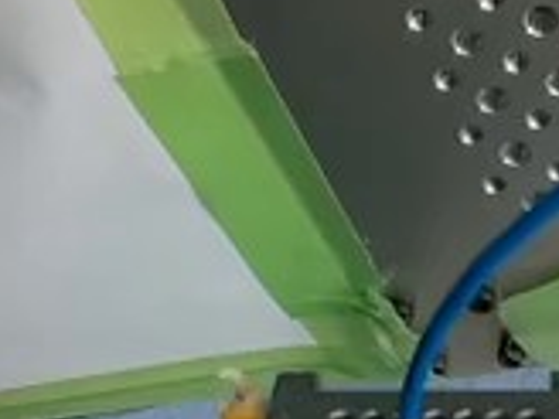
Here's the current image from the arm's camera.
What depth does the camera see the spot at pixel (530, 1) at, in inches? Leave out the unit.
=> 10.3
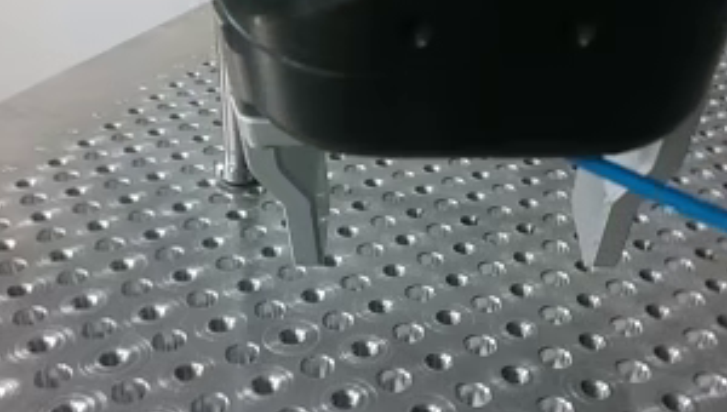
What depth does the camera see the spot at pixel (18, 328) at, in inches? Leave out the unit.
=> 7.8
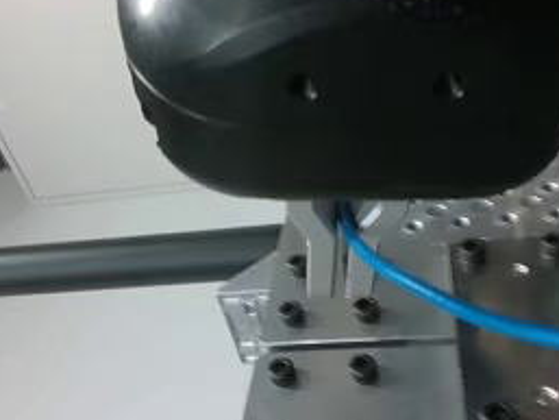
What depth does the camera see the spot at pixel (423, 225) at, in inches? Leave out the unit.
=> 11.5
